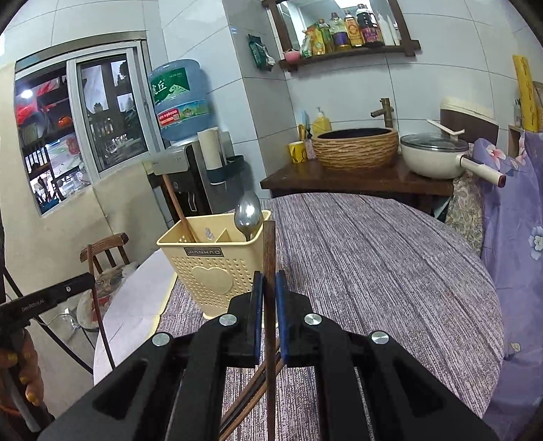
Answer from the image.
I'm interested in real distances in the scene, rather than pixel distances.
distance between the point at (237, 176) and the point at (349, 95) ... 0.736 metres.
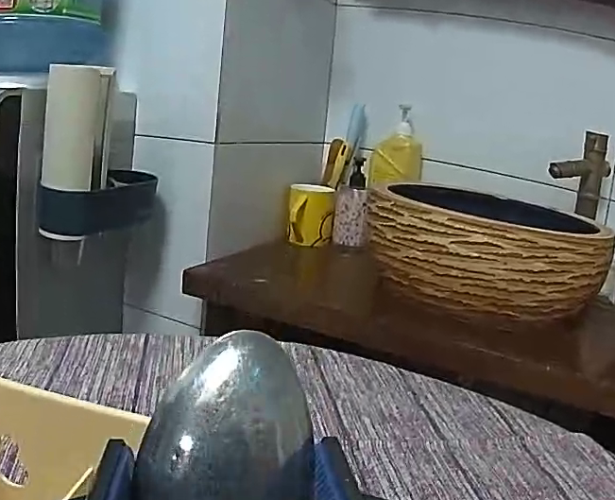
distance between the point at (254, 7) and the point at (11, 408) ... 0.842 metres.
